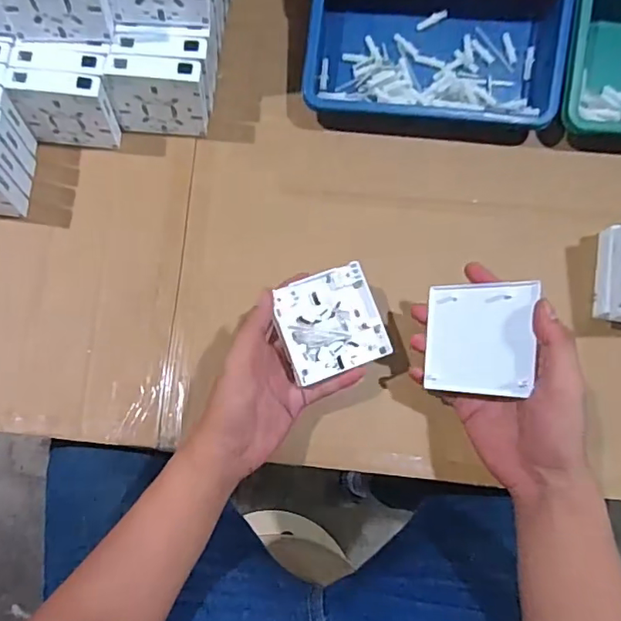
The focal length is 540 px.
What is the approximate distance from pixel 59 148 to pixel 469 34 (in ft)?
1.403

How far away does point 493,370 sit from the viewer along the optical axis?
0.438m

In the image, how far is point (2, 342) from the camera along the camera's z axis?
0.495m

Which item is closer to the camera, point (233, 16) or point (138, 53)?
point (138, 53)

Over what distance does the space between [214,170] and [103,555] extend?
37.8 cm

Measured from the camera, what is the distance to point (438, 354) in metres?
0.467

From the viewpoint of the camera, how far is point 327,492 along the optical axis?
1231 mm

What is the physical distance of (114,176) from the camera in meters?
0.540

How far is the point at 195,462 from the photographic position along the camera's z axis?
39.1 centimetres

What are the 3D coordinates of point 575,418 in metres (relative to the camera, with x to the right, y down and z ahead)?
(0.180, 0.076, 0.396)

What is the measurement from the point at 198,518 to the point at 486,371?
0.251m

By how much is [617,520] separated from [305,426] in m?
1.025

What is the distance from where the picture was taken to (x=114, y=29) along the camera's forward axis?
48.3 cm

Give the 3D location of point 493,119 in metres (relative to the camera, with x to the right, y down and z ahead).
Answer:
(0.170, -0.180, 0.568)

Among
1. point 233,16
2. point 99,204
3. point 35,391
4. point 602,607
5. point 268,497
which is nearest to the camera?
point 602,607

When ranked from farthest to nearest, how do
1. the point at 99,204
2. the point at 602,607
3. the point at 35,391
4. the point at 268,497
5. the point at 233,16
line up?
1. the point at 268,497
2. the point at 233,16
3. the point at 99,204
4. the point at 35,391
5. the point at 602,607

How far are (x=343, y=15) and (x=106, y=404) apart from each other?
450 millimetres

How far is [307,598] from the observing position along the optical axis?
43.2 centimetres

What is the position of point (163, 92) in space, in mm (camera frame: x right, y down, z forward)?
(-137, -198, 497)

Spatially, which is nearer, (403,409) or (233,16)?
(403,409)

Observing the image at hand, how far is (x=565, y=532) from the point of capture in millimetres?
398

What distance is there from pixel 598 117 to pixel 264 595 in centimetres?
54.5

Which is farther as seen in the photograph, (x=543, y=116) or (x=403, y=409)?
(x=543, y=116)
